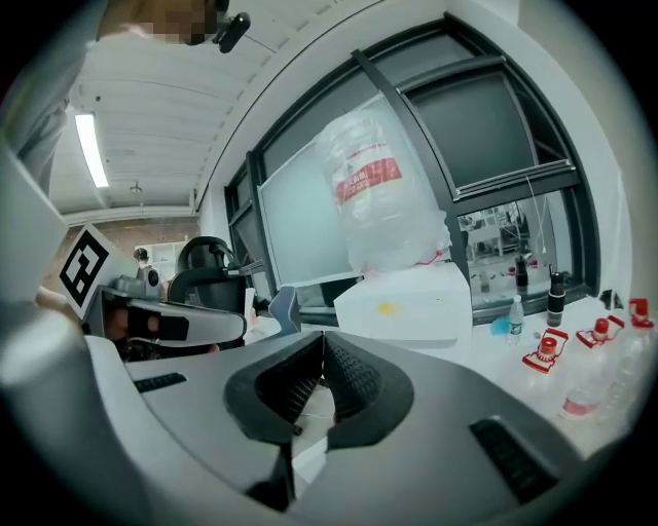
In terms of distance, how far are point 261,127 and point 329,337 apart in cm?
220.9

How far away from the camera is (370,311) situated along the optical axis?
320 mm

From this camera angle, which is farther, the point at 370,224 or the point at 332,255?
the point at 332,255

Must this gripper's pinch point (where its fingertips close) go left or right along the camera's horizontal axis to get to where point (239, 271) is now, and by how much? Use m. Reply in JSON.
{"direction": "left", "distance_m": 0.355}

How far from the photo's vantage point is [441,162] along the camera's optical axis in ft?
2.053

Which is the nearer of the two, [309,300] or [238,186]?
[309,300]

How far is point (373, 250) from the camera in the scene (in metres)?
0.359

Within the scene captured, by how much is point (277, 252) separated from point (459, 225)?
164.6cm

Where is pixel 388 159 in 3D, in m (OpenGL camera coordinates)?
(0.139, 0.223, -0.302)

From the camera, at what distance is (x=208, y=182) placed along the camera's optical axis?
2093 millimetres

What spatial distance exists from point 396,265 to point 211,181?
302.8cm

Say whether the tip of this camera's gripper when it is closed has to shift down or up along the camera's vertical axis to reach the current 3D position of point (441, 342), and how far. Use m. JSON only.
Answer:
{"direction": "down", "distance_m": 0.112}

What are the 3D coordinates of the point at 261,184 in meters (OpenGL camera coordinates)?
(-0.829, 0.948, -1.791)

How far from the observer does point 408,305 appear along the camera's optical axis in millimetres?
269

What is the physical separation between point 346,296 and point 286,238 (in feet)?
4.393

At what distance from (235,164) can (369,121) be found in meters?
2.417

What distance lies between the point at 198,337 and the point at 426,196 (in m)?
0.454

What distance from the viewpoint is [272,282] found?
1763mm

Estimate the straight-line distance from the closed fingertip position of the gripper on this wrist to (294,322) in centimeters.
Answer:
96.4

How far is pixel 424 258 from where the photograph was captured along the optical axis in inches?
13.41

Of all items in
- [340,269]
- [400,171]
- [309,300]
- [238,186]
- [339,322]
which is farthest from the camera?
[238,186]

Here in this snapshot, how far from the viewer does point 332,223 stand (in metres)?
1.223

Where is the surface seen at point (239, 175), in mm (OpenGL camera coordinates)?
(-1404, 1339, -2125)

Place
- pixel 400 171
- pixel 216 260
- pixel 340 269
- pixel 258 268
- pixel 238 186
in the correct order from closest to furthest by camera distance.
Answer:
pixel 400 171 → pixel 216 260 → pixel 340 269 → pixel 258 268 → pixel 238 186

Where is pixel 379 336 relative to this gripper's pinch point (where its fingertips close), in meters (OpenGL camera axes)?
(0.125, -0.120, -0.205)

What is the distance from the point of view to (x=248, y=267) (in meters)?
2.079

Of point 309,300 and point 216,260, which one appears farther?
point 309,300
